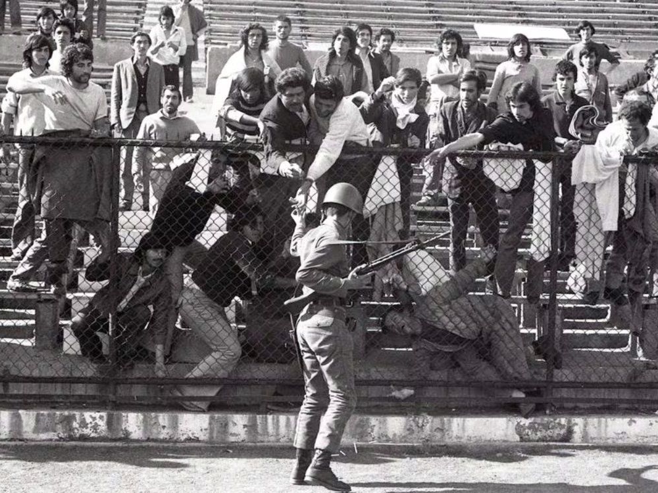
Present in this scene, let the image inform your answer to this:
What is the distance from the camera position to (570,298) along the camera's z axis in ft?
31.9

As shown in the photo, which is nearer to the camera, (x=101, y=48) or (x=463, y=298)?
(x=463, y=298)

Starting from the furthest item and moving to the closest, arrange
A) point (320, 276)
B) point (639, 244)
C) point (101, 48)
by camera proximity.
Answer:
point (101, 48), point (639, 244), point (320, 276)

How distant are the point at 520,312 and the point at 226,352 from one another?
2552 millimetres

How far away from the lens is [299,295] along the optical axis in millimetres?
8341

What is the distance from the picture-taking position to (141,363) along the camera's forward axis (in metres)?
8.79

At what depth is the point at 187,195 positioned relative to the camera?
867cm

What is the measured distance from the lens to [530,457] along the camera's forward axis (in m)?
8.31

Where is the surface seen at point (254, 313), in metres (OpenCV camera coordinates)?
(-0.56, 0.51, 8.82)

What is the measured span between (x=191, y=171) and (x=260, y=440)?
209cm

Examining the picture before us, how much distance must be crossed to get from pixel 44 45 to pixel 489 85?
8.87 meters

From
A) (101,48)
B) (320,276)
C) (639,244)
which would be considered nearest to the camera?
(320,276)

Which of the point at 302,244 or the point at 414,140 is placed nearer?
the point at 302,244

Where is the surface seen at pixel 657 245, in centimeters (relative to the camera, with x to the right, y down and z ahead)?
(260, -1, 916)

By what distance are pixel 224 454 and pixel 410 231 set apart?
116 inches

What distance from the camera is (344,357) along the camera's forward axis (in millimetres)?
7542

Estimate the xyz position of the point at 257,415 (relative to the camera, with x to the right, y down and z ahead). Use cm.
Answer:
(-52, 124, 850)

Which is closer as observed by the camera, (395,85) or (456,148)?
(456,148)

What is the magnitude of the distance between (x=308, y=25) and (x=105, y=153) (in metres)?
14.0

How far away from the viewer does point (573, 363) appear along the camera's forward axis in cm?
909

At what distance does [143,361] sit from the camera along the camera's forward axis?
8813mm

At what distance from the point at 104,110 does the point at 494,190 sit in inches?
127

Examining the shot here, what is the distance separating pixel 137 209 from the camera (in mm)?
11360
